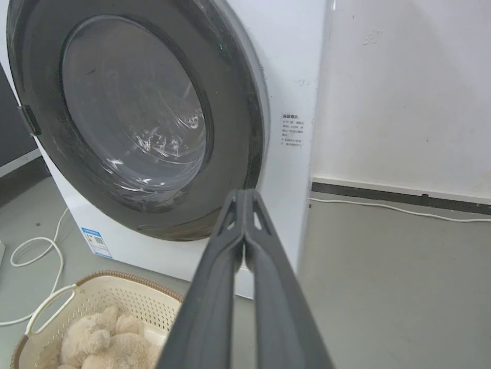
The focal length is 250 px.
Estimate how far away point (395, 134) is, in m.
0.81
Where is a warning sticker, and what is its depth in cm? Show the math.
Position in the image: (291, 122)
Opposite edges: (292, 146), (293, 114)
Apparent span = sqrt((293 - 292)^2 + (146 - 114)^2) = 32 px
Actual span ≈ 4.4 cm
Depth = focal length * actual span / apparent span = 250 * 4.4 / 32 = 34.4 cm
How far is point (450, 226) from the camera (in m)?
0.81
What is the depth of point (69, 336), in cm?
47.5
